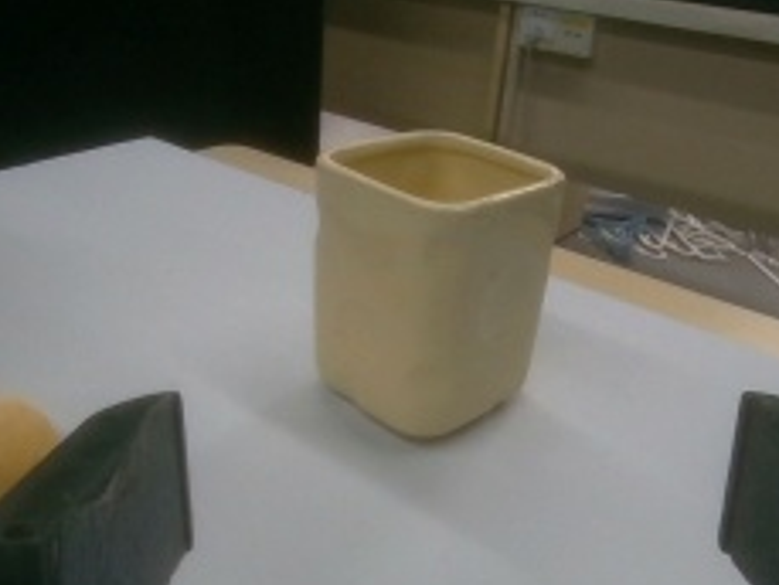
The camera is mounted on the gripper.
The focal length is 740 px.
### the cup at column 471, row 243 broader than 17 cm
no

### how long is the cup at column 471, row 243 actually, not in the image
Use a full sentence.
Based on the photo, the length of the cup at column 471, row 243 is estimated at 13.7 cm.

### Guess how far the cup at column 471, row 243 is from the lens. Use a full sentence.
The range from the camera to the cup at column 471, row 243 is 27.1 cm.

